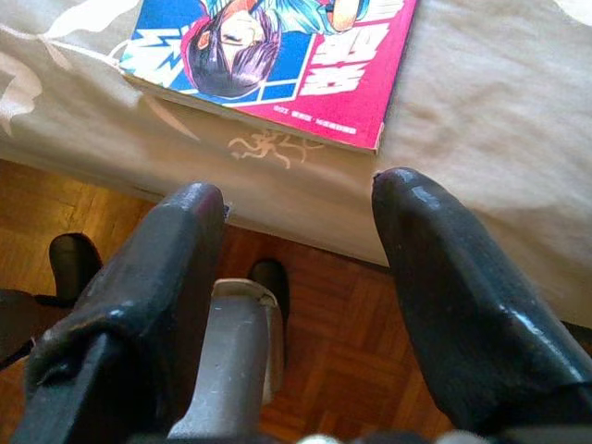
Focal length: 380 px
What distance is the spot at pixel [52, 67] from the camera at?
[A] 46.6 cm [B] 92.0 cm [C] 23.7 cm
[C] 23.7 cm
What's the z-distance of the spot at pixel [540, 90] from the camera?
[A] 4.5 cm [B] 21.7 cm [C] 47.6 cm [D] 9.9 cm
[B] 21.7 cm
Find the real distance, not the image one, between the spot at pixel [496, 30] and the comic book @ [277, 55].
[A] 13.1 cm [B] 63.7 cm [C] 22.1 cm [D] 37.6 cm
[A] 13.1 cm
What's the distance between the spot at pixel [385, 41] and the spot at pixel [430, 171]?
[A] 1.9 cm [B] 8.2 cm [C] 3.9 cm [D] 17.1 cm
[B] 8.2 cm
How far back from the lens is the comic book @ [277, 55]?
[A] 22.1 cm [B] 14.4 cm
[A] 22.1 cm
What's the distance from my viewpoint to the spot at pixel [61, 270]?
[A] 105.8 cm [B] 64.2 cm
[B] 64.2 cm
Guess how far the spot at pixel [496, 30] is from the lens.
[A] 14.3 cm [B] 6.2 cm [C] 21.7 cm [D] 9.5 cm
[C] 21.7 cm
